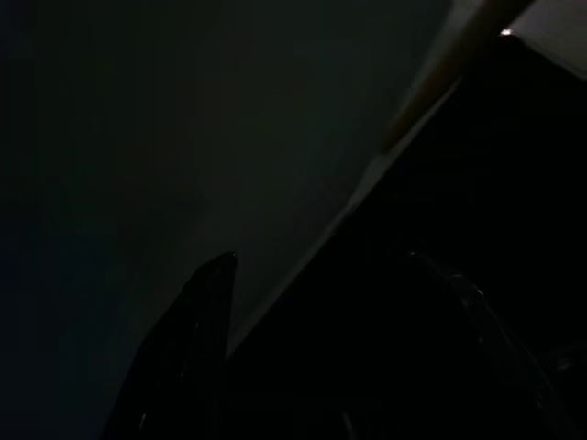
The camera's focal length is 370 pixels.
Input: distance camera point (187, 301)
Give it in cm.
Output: 8.3 cm
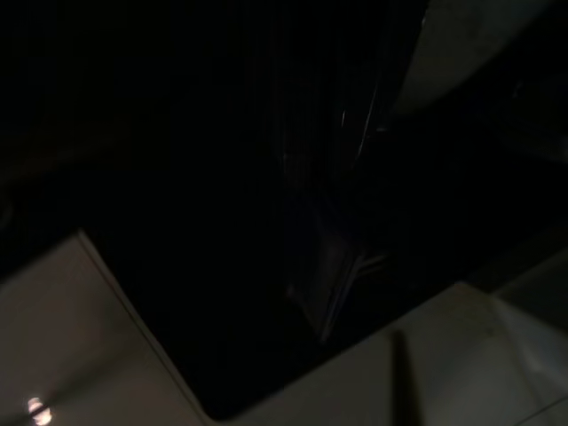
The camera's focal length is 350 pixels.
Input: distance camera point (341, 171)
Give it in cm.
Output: 8.1 cm
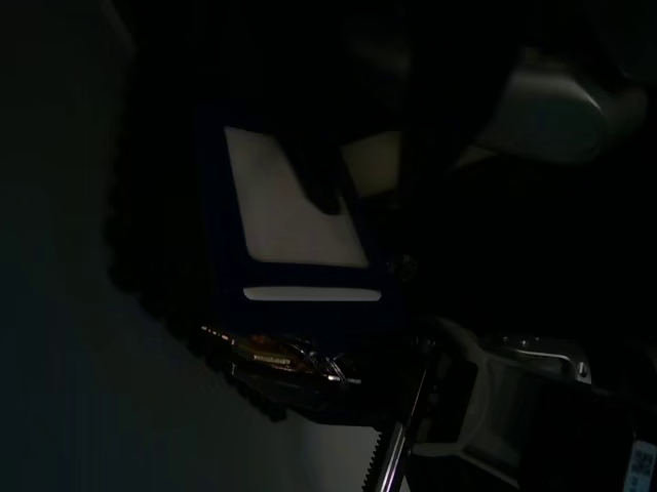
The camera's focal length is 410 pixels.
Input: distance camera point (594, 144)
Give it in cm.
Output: 33.5 cm
